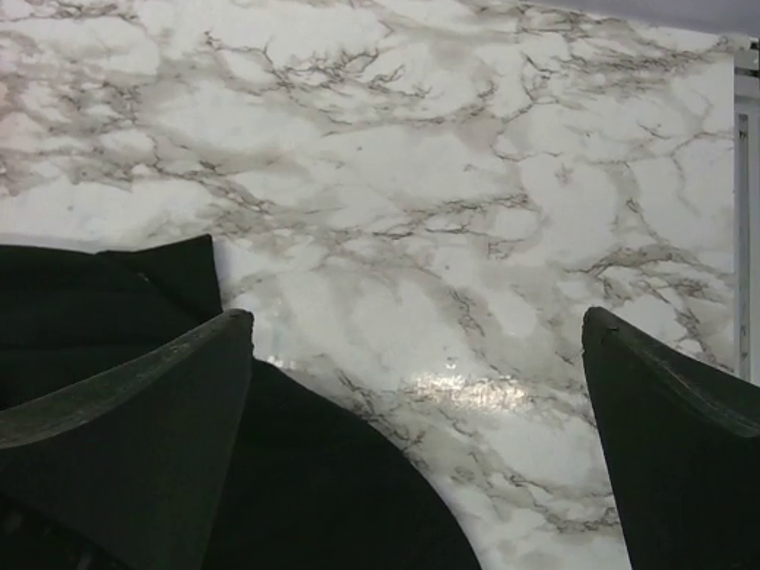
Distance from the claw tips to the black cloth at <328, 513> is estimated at 28.0 cm.
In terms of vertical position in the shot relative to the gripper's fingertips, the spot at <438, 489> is further down.
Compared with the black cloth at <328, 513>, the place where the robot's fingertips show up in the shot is higher.
